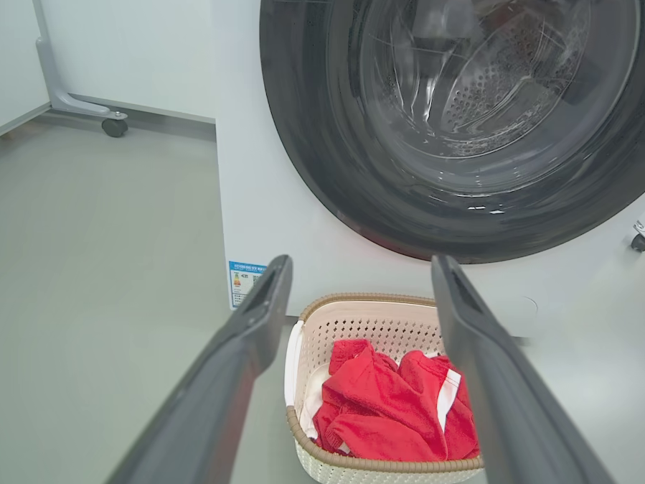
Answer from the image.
Which is nearer in depth, the surface at column 465, row 42 or the surface at column 57, row 259?
Answer:
Closer: the surface at column 465, row 42
I need to know if the surface at column 603, row 82 is closer than 29 in to the camera.
Answer:
yep
How far are the surface at column 370, row 464 and the surface at column 603, row 82 from each other? Report lengths in inches.
Answer:
Close to 20 in.
Estimate the camera's range to the surface at column 274, row 23. Report lengths in inches.
Answer:
Approximately 14 in.
Is the surface at column 393, row 231 more distant from the camera than 10 in?
Answer:
yep
